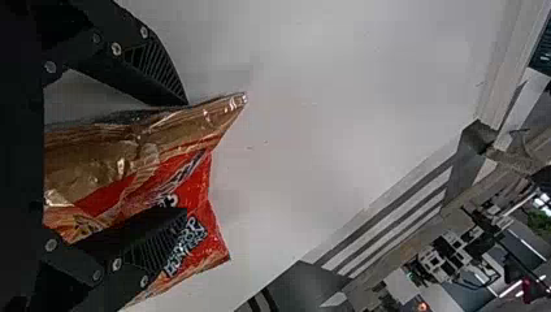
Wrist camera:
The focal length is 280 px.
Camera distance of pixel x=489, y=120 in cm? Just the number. 54.8
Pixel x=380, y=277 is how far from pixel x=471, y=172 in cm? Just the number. 353.7
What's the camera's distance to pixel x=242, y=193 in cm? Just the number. 33.0
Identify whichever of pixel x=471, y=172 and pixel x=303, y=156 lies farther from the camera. pixel x=471, y=172
